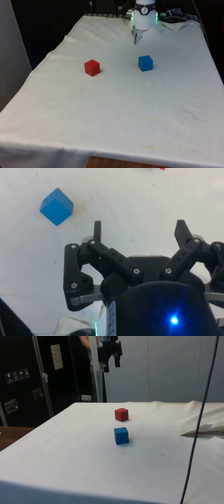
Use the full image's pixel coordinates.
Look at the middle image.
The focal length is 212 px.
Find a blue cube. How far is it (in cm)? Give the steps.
Position in the image: (56, 207)
Opposite edges: (46, 197), (67, 217)
Apparent size = sqrt((67 - 46)**2 + (217 - 197)**2) = 29 px
Actual size ~ 6.6 cm
Distance = focal length * actual size / apparent size = 212 * 6.6 / 29 = 48.2 cm
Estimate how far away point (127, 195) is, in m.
0.500
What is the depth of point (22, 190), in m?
0.473
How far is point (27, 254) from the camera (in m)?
0.590
